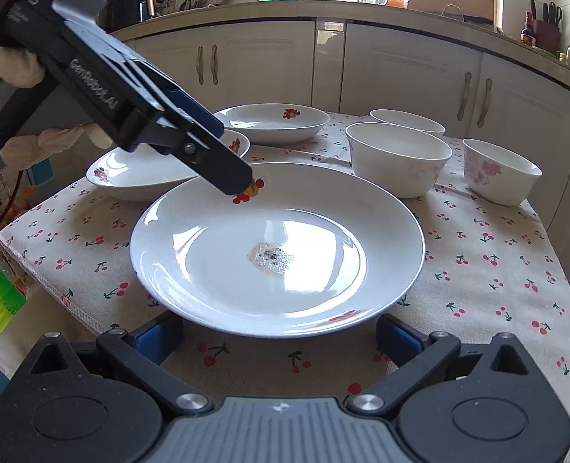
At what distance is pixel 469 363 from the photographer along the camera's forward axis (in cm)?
7.4

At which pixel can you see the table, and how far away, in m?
(491, 292), 0.176 m

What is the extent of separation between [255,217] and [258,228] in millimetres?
18

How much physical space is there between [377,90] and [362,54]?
114 mm

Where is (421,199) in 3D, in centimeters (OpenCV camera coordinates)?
(14.2, -3.5, 28.9)

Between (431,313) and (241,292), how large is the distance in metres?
0.116

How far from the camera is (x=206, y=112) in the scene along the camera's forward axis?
217 mm

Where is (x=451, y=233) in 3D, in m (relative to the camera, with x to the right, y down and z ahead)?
(0.149, 0.000, 0.239)

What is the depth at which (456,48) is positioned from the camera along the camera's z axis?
58.6cm

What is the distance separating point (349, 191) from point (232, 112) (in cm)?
33.9

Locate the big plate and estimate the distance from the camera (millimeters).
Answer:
(277, 247), 192 millimeters

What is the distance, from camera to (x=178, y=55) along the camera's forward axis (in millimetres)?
903

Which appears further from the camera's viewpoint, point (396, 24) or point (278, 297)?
point (396, 24)

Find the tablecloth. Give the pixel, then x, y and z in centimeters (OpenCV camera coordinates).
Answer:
[504, 258], at (18.9, 2.1, 20.7)

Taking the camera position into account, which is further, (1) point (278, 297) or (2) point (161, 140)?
(1) point (278, 297)

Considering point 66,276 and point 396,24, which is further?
point 396,24

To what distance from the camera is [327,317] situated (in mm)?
144

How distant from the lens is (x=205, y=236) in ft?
0.632

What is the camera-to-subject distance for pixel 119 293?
17.0cm

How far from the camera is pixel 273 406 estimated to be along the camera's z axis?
54mm
